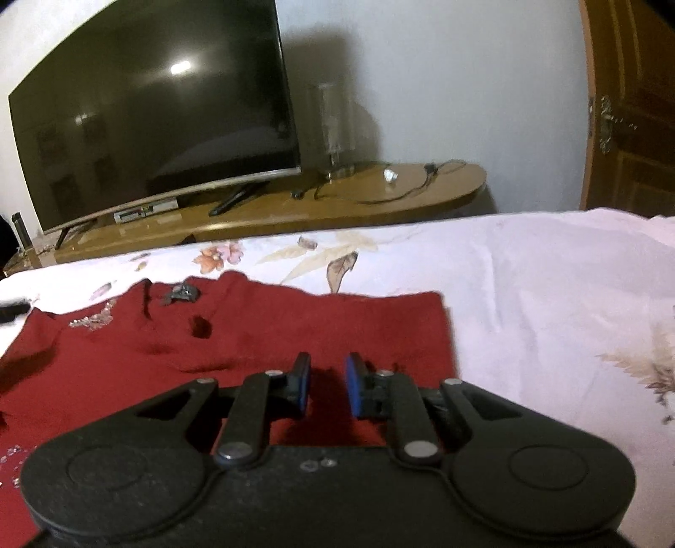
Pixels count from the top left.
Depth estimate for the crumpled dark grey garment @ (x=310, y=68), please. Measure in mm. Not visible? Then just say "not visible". not visible
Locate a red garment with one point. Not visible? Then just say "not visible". (x=262, y=337)
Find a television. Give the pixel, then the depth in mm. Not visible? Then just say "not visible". (x=152, y=122), 694 millimeters
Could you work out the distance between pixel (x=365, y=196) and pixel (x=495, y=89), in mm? About 611 millimeters.
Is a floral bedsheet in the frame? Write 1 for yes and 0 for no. 1
